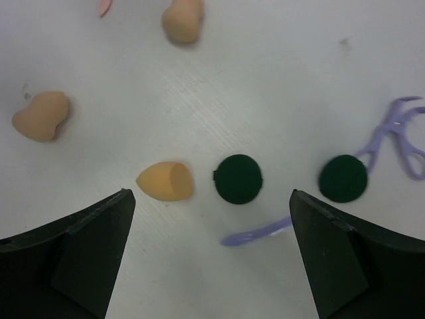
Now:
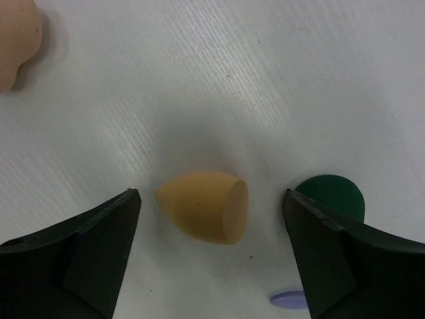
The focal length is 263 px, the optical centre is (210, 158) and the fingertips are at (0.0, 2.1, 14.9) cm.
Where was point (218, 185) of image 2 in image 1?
[165, 168]
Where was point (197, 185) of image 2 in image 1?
[156, 170]
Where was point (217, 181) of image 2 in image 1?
[165, 167]
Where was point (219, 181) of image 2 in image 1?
[166, 167]
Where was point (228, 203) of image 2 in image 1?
[171, 179]
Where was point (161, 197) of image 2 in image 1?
[140, 181]
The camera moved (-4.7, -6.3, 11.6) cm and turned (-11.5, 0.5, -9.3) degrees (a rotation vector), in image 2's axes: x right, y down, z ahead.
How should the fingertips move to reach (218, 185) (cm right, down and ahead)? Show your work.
In image 1: (165, 168)
Lens distortion: small
Corrected for the turn = (165, 168) rotated by (11.5, -0.5, 9.3) degrees = (165, 107)
Parallax in y = 107 − 185 = -78 px
Pixels from centre = 107 − 158 = -51 px
Depth = (focal length × move down − pixels from centre × move ahead) ÷ parallax = (263 × (-6.3) − (-51) × 11.6) ÷ (-78) = (-1656.9 − (-591.6)) ÷ (-78) = -1065.3 ÷ (-78) = 13.7 cm
Right of the camera = (x − centre x) × depth ÷ focal length = (218 − 210) × 13.7 ÷ 263 = 0.4 cm
Down from the camera = (y − centre y) × depth ÷ focal length = (185 − 158) × 13.7 ÷ 263 = 1.4 cm
From the fingertips = (right, down, depth) − fingertips = (0.4, 1.4, 13.7) − (0.0, 2.1, 14.9) = (0.4, -0.7, -1.2) cm
Would closing now pinch that exact spot? maybe
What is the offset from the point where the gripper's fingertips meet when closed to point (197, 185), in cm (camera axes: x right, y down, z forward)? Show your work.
In image 1: (156, 170)
Lens distortion: small
Corrected for the turn = (156, 170) rotated by (11.5, -0.5, 9.3) degrees = (156, 108)
Parallax in y = 108 − 185 = -77 px
Pixels from centre = 108 − 158 = -50 px
Depth = (focal length × move down − pixels from centre × move ahead) ÷ parallax = (263 × (-6.3) − (-50) × 11.6) ÷ (-77) = (-1656.9 − (-580)) ÷ (-77) = -1076.9 ÷ (-77) = 14.0 cm
Right of the camera = (x − centre x) × depth ÷ focal length = (197 − 210) × 14.0 ÷ 263 = -0.7 cm
Down from the camera = (y − centre y) × depth ÷ focal length = (185 − 158) × 14.0 ÷ 263 = 1.4 cm
From the fingertips = (right, down, depth) − fingertips = (-0.7, 1.4, 14.0) − (0.0, 2.1, 14.9) = (-0.7, -0.7, -0.9) cm
Would closing now pinch that exact spot? maybe
